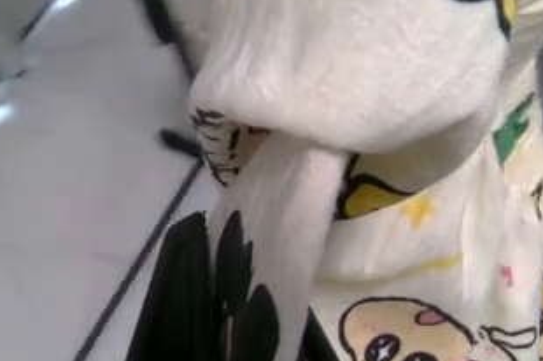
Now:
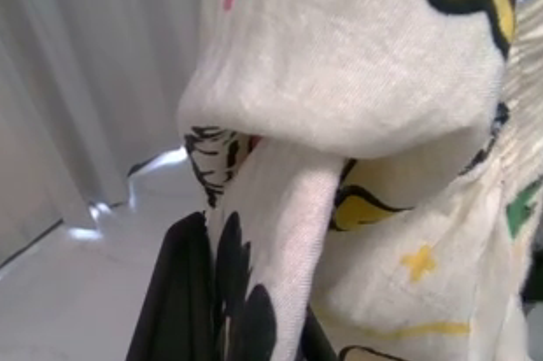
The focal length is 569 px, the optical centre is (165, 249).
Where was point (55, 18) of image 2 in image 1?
out of view
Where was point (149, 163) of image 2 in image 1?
[41, 17]
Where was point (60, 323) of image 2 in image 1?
[2, 215]
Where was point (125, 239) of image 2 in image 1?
[41, 106]
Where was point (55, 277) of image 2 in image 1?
out of view
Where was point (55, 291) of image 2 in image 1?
out of view
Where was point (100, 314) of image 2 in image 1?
[40, 194]
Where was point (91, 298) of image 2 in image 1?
[26, 181]
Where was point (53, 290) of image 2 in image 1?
out of view
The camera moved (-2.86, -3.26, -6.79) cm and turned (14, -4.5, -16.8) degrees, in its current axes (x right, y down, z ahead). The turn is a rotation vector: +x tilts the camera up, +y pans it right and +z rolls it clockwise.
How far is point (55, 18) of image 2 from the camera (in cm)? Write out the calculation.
Match in image 1: out of view, so can't triangulate
Depth ~ 130.2 cm
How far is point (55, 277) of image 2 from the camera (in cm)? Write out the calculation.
Match in image 1: out of view, so can't triangulate
Depth ~ 159.0 cm
